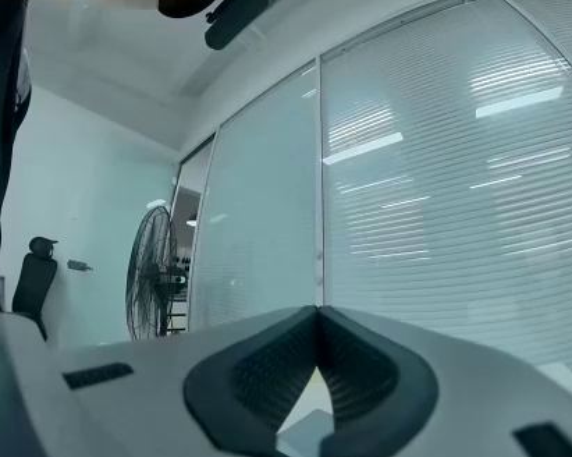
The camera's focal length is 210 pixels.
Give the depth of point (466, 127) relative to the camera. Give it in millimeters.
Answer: Depth: 461 millimeters.
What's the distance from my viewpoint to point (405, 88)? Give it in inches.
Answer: Its depth is about 24.8 inches.
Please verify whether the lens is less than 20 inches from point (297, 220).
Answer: No.
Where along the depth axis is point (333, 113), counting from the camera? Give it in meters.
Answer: Around 0.862 meters.
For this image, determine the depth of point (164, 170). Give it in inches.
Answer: 81.8 inches or so.
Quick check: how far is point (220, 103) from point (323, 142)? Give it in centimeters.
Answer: 144.9 centimeters
